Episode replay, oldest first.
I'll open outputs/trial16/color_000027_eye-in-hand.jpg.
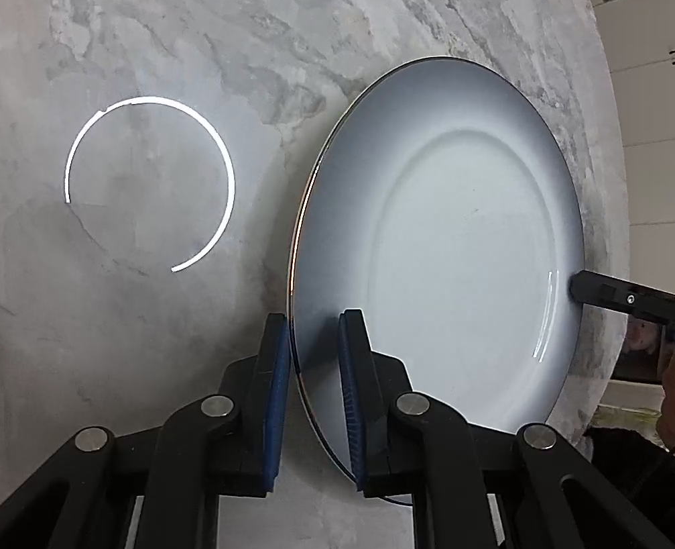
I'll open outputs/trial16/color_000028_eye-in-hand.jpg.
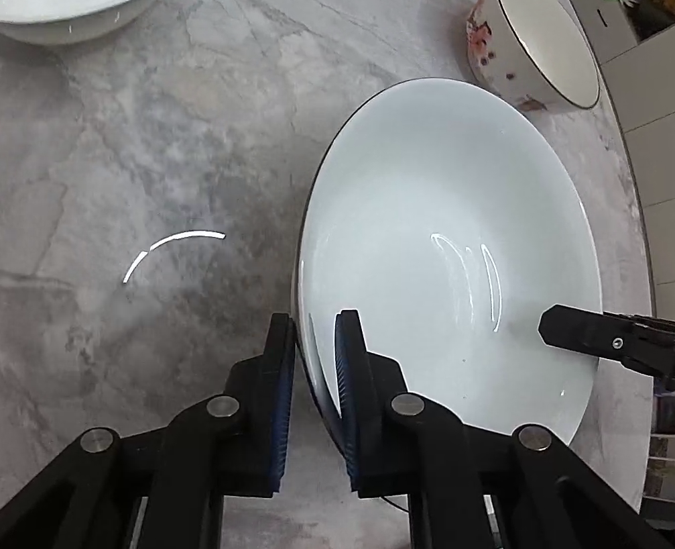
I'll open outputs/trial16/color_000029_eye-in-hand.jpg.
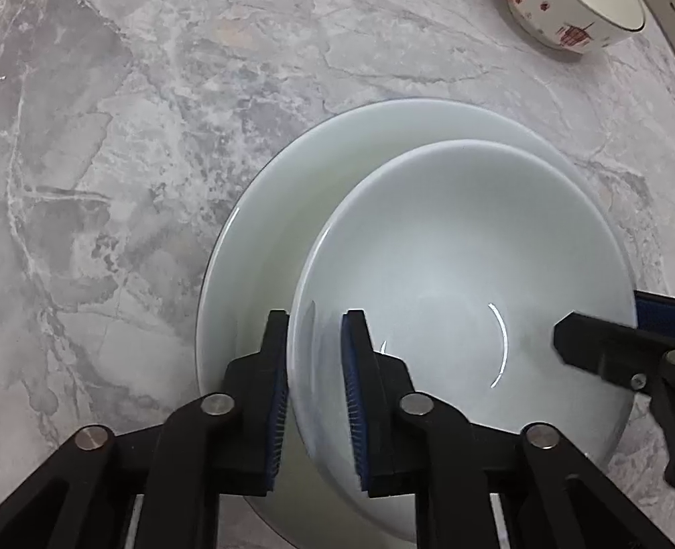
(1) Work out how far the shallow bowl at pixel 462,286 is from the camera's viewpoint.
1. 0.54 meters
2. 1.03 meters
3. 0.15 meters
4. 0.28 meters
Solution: 3.
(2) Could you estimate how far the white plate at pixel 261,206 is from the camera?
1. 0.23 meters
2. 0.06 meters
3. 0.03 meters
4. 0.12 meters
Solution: 4.
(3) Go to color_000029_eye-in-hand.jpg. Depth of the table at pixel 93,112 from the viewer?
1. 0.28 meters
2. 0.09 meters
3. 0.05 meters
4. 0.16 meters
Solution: 4.
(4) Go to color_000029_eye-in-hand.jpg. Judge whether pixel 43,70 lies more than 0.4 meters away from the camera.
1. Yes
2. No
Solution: 2.
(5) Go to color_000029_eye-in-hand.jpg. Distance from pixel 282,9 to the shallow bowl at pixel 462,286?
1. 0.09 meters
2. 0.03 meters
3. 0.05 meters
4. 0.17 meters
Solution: 4.
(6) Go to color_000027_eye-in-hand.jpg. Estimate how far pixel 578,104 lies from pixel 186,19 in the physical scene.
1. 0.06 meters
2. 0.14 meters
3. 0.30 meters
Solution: 3.
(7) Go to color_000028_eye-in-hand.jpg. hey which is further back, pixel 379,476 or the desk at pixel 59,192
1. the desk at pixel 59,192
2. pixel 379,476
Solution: 1.
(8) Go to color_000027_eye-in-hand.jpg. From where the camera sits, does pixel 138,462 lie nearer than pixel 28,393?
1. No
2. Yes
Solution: 2.
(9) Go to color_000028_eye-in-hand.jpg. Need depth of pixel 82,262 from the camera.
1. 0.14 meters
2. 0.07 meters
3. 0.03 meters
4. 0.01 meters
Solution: 1.
